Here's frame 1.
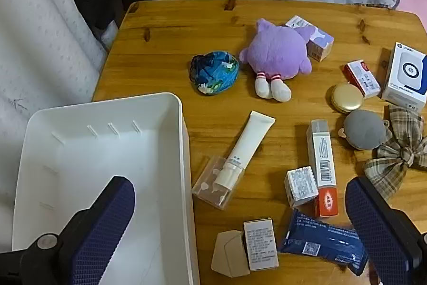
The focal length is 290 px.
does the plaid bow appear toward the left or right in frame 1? right
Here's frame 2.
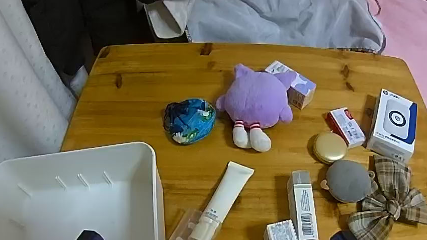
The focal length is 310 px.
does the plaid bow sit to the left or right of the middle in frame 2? right
